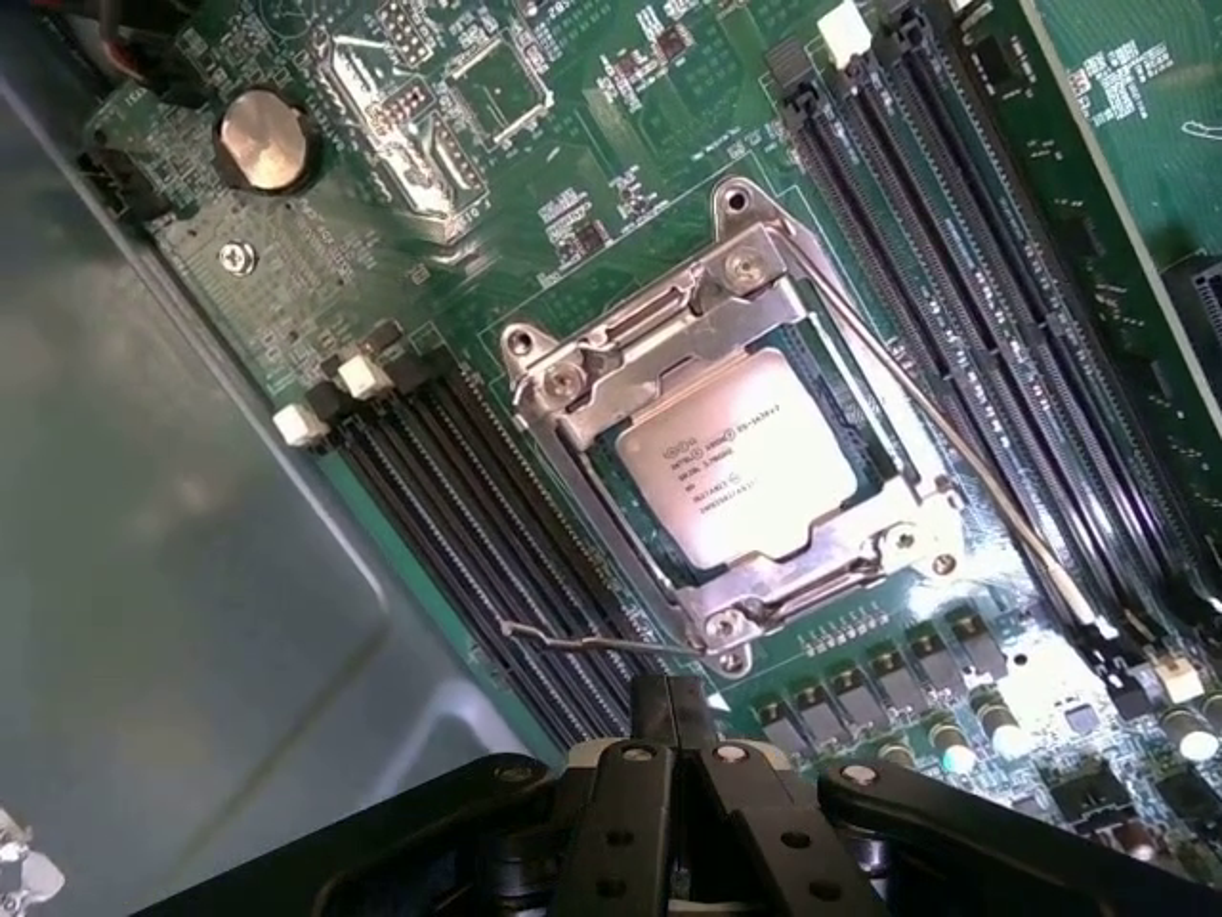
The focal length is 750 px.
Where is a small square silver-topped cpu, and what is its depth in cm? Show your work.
Location: (736, 463)
Opposite edges: (691, 386), (792, 551)
Size in the image = √((792 − 691)² + (551 − 386)²) = 193 px
True size ≈ 4.5 cm
Depth = focal length × true size / size in the image = 750 × 4.5 / 193 = 17.5 cm
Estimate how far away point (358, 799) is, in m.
0.153
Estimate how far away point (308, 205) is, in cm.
17.0
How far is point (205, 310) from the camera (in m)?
0.182
